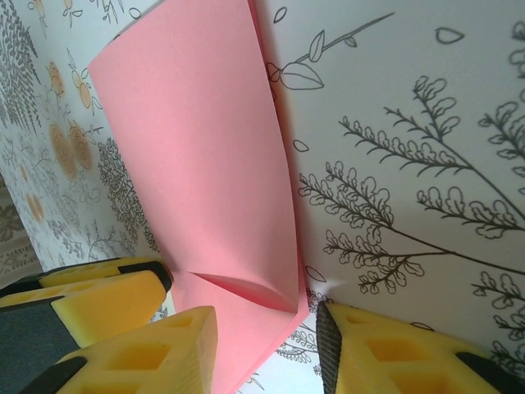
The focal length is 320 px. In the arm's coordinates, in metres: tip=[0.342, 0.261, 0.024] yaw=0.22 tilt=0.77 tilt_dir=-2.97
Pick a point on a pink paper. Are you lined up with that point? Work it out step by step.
Pink paper: at (181, 82)
Where the gripper would land if it went straight down: (289, 302)
Gap right in the image ~ -0.043 m
Gap up in the image ~ 0.063 m
Image right, in the arm's axes = (cos(yaw), sin(yaw)) = (cos(0.22), sin(0.22)) = (0.976, 0.218)
Image up, in the arm's axes = (-sin(yaw), cos(yaw)) = (-0.218, 0.976)
Move = gap right * image right + gap up * image up = -0.043 * (0.976, 0.218) + 0.063 * (-0.218, 0.976) = (-0.056, 0.052) m
Target = tip + move = (0.342, 0.261) + (-0.056, 0.052) = (0.286, 0.313) m
Distance to move = sqrt((-0.056)**2 + 0.052**2) = 0.076 m
Lined up (within 0.02 m)? 0.076 >= 0.02, so no
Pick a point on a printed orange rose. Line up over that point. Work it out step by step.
Printed orange rose: at (59, 141)
Where the gripper would land if it went straight down: (289, 302)
Gap right in the image ~ -0.203 m
Gap up in the image ~ 0.021 m
Image right, in the arm's axes = (cos(yaw), sin(yaw)) = (cos(0.22), sin(0.22)) = (0.976, 0.218)
Image up, in the arm's axes = (-sin(yaw), cos(yaw)) = (-0.218, 0.976)
Move = gap right * image right + gap up * image up = -0.203 * (0.976, 0.218) + 0.021 * (-0.218, 0.976) = (-0.203, -0.024) m
Target = tip + move = (0.342, 0.261) + (-0.203, -0.024) = (0.139, 0.237) m
Distance to move = sqrt((-0.203)**2 + (-0.024)**2) = 0.204 m
Lined up before moving (within 0.02 m)? 0.204 >= 0.02, so no
